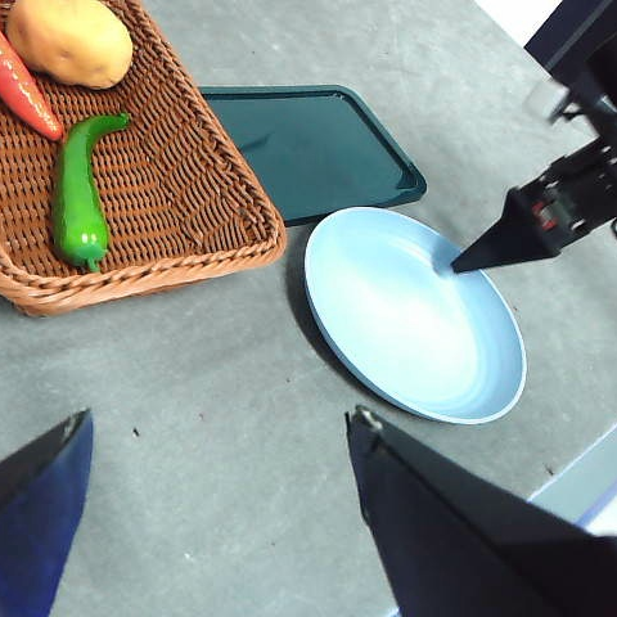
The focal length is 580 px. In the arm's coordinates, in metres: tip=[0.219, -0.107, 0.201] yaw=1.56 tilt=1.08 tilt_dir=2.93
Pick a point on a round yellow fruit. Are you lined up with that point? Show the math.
Round yellow fruit: at (71, 39)
Where the gripper would land if it went straight down: (83, 614)
Error right in the picture ~ -0.074 m
Error up in the picture ~ 0.352 m
Picture right, in the arm's axes = (cos(yaw), sin(yaw)) = (cos(1.56), sin(1.56)) = (0.011, 1.000)
Picture up, in the arm's axes = (-sin(yaw), cos(yaw)) = (-1.000, 0.011)
Move = error right * picture right + error up * picture up = -0.074 * (0.011, 1.000) + 0.352 * (-1.000, 0.011) = (-0.353, -0.070) m
Goal = tip + move = (0.219, -0.107) + (-0.353, -0.070) = (-0.134, -0.177) m
Length of the move = sqrt((-0.353)**2 + (-0.070)**2) = 0.360 m
Lined up (within 0.02 m)? 0.360 >= 0.02, so no
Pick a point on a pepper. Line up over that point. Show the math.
Pepper: at (79, 194)
Where the gripper would land if it went straight down: (83, 614)
Error right in the picture ~ -0.045 m
Error up in the picture ~ 0.224 m
Picture right, in the arm's axes = (cos(yaw), sin(yaw)) = (cos(1.56), sin(1.56)) = (0.011, 1.000)
Picture up, in the arm's axes = (-sin(yaw), cos(yaw)) = (-1.000, 0.011)
Move = error right * picture right + error up * picture up = -0.045 * (0.011, 1.000) + 0.224 * (-1.000, 0.011) = (-0.224, -0.043) m
Goal = tip + move = (0.219, -0.107) + (-0.224, -0.043) = (-0.005, -0.150) m
Length of the move = sqrt((-0.224)**2 + (-0.043)**2) = 0.228 m
Lined up before moving (within 0.02 m)? 0.228 >= 0.02, so no
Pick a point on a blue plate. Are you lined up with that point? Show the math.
Blue plate: at (417, 321)
Where the gripper would land if it went straight down: (83, 614)
Error right in the picture ~ 0.236 m
Error up in the picture ~ 0.230 m
Picture right, in the arm's axes = (cos(yaw), sin(yaw)) = (cos(1.56), sin(1.56)) = (0.011, 1.000)
Picture up, in the arm's axes = (-sin(yaw), cos(yaw)) = (-1.000, 0.011)
Move = error right * picture right + error up * picture up = 0.236 * (0.011, 1.000) + 0.230 * (-1.000, 0.011) = (-0.227, 0.239) m
Goal = tip + move = (0.219, -0.107) + (-0.227, 0.239) = (-0.008, 0.132) m
Length of the move = sqrt((-0.227)**2 + 0.239**2) = 0.330 m
Lined up (within 0.02 m)? 0.330 >= 0.02, so no
